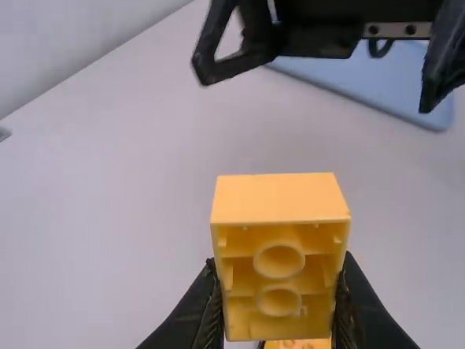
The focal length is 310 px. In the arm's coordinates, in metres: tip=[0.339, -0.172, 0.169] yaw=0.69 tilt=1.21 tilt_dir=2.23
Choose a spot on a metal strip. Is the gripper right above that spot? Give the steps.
Metal strip: at (391, 31)
Where the gripper would land: (260, 274)
Error right in the picture: about 0.072 m
Error up in the picture: about 0.131 m
Picture right, in the arm's axes = (cos(yaw), sin(yaw)) = (cos(0.69), sin(0.69)) = (0.771, 0.637)
Picture up, in the arm's axes = (-sin(yaw), cos(yaw)) = (-0.637, 0.771)
Move = error right * picture right + error up * picture up = 0.072 * (0.771, 0.637) + 0.131 * (-0.637, 0.771) = (-0.028, 0.147) m
New position = tip + move = (0.339, -0.172) + (-0.028, 0.147) = (0.311, -0.025) m
Length of the move = sqrt((-0.028)^2 + 0.147^2) = 0.150 m
Lined up (within 0.02 m)? 0.150 >= 0.02, so no
